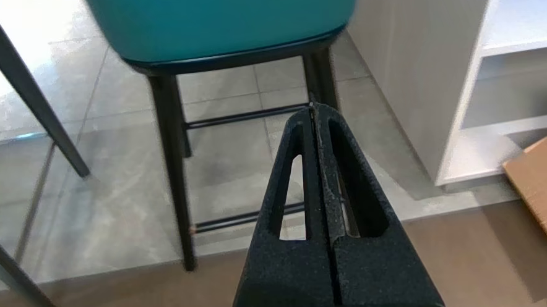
Operator: Give me the depth of the point at (40, 209). Measure in centimetres.
Robot: 107.4
Operator: Estimate the distance from the camera to the point at (513, 104). Measure in centimetres.
Robot: 101.9
Operator: What's the distance from my viewpoint to the point at (4, 184) in centimetres?
Robot: 114.6
Operator: What's the length of the vector from the point at (229, 99) to the point at (40, 209) in centimetres?
Robot: 62.9
